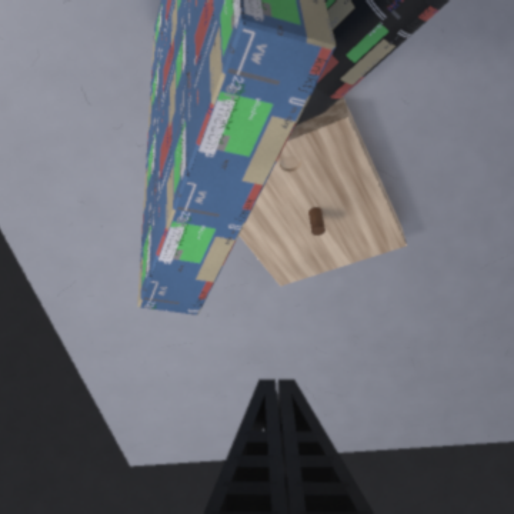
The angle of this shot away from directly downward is 53°.
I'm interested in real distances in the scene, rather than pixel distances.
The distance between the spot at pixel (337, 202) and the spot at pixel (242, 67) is 11.6 inches.
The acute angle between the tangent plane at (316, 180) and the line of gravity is 90°.
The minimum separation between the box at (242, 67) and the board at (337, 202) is 3.2 inches.
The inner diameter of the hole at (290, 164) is 0.6 inches.
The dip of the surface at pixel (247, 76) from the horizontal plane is 0°.
